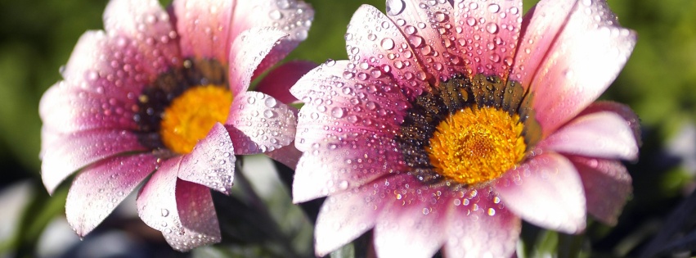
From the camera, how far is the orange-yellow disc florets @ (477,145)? 24.2 cm
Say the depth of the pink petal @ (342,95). 21.0 cm
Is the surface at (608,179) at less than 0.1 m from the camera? No
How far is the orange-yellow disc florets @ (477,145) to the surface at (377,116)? 3.3 cm
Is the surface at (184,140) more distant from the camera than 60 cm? No
